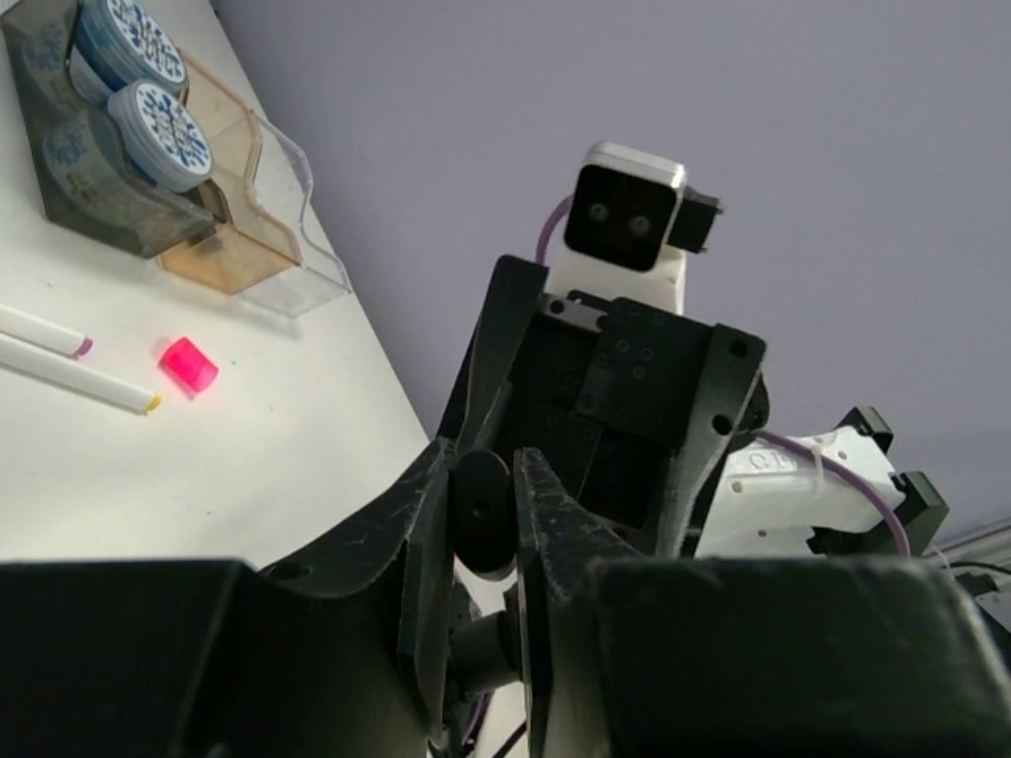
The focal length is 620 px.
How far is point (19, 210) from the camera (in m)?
0.34
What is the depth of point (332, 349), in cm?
63.1
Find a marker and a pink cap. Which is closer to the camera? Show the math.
Marker: at (19, 356), depth ~ 29.0 cm
Pink cap: at (184, 362), depth ~ 39.4 cm
Depths: 29.0 < 39.4
Answer: marker
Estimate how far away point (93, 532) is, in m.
0.29
